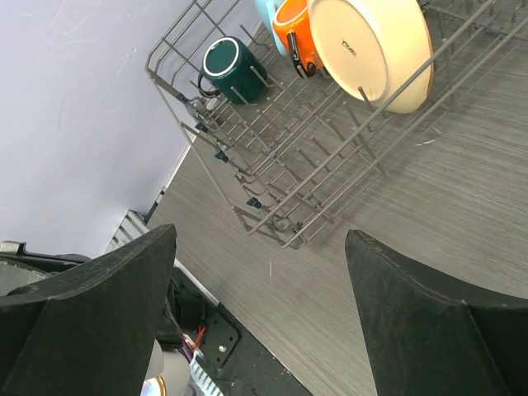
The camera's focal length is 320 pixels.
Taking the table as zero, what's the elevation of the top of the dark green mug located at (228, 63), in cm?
12.4
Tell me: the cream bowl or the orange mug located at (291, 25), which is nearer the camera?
cream bowl
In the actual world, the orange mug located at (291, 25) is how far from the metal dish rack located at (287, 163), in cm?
20.7
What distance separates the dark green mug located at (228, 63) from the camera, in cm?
51.1
